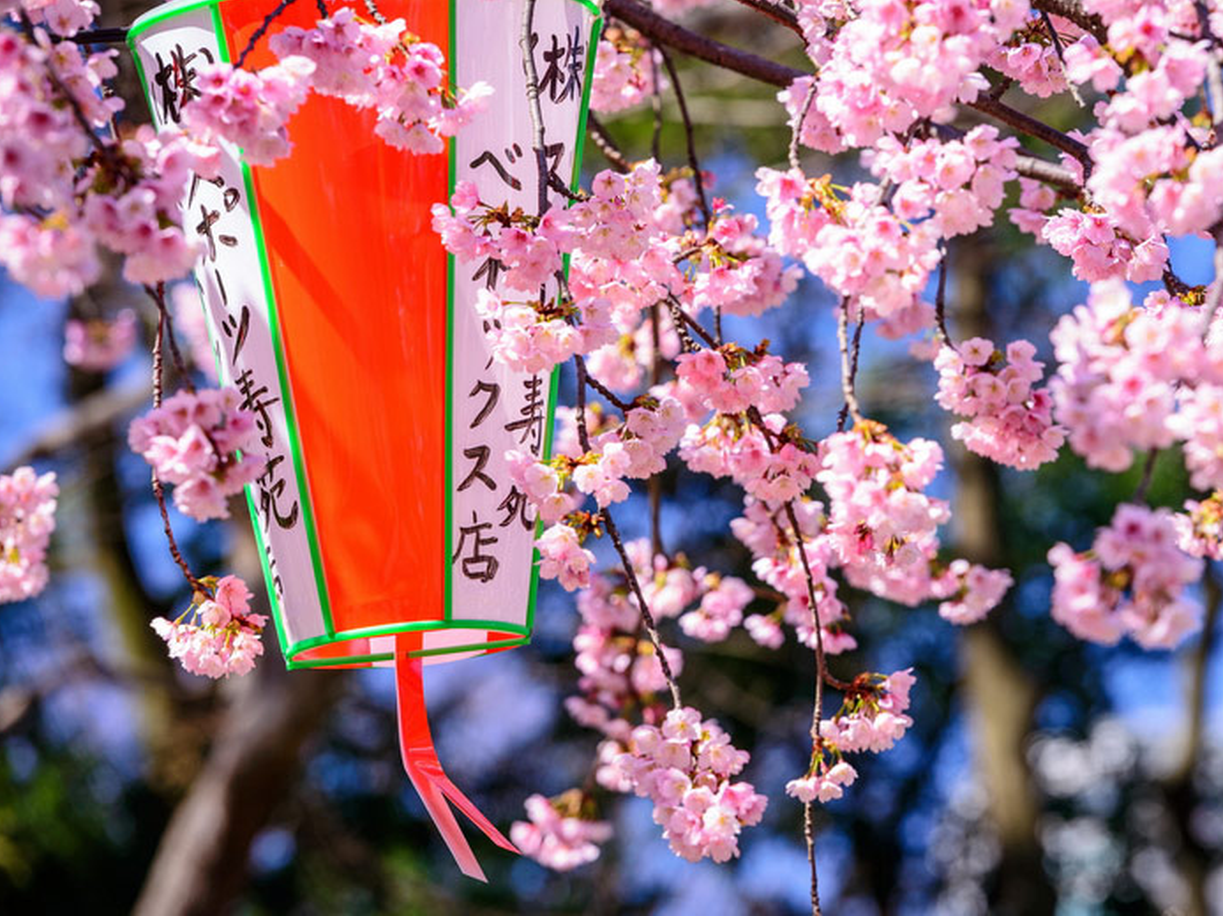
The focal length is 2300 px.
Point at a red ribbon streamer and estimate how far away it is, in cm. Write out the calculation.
Pixel: (431, 765)
Opposite edges: (394, 639), (482, 881)
Size in the image = √((482 - 394)² + (881 - 639)²) = 258 px
Physical size ≈ 17.4 cm
Depth = focal length · physical size / size in the image = 2300 · 17.4 / 258 = 155.1 cm
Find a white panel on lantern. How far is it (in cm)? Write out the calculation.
Pixel: (240, 316)
Opposite edges: (177, 4), (309, 634)
Size in the image = √((309 - 177)² + (634 - 4)²) = 644 px
Physical size ≈ 42.6 cm
Depth = focal length · physical size / size in the image = 2300 · 42.6 / 644 = 152.1 cm
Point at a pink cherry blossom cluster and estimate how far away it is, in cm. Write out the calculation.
Pixel: (888, 214)
Opposite edges: (782, 253), (1015, 165)
Size in the image = √((1015 - 782)² + (253 - 165)²) = 249 px
Physical size ≈ 15.8 cm
Depth = focal length · physical size / size in the image = 2300 · 15.8 / 249 = 145.9 cm
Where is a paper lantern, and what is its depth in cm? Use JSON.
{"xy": [383, 339], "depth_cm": 152.0}
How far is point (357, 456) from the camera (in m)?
1.523
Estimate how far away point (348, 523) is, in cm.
152.1
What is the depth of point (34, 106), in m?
1.269
